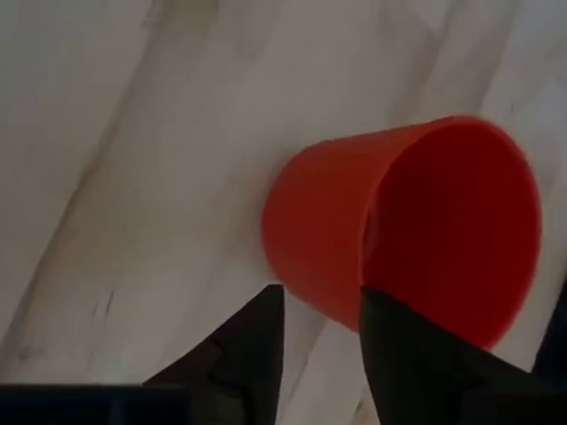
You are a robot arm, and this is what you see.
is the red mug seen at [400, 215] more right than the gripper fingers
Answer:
Yep.
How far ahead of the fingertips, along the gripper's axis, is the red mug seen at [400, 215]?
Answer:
0.105m.
